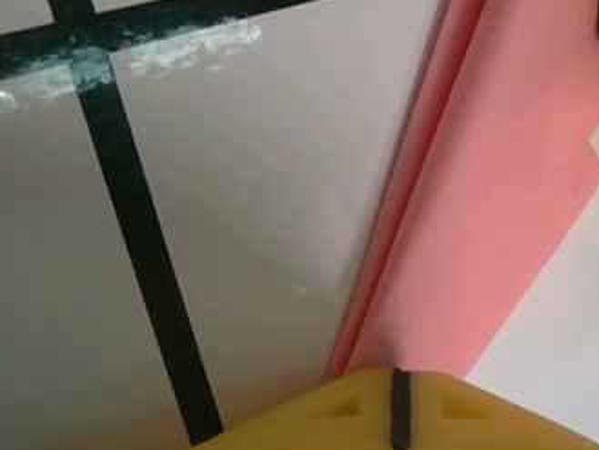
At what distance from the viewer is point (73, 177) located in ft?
0.241

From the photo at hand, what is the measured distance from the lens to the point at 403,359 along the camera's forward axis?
0.100m

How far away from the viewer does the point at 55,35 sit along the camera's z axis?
7.0 centimetres

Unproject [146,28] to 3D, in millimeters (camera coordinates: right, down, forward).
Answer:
(-15, -20, 74)

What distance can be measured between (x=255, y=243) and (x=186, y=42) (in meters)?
0.024

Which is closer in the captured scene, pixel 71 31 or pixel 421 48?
pixel 71 31

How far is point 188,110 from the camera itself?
0.255ft

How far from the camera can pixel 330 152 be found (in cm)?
8.8

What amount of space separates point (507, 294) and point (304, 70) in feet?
0.162

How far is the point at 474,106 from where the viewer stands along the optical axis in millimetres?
97

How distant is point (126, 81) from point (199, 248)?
2.0 centimetres

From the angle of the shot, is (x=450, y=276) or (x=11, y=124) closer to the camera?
(x=11, y=124)

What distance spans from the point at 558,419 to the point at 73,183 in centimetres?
8.9

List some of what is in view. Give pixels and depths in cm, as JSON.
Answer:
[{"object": "sheet", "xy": [539, 106], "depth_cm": 10.4}, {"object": "whitish scuff", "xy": [121, 55], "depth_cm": 7.3}]

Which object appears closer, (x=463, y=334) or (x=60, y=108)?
(x=60, y=108)

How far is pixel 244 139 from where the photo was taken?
8.2cm

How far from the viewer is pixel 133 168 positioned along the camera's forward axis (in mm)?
76

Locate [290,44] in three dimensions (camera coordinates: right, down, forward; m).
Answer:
(-0.001, -0.021, 0.082)
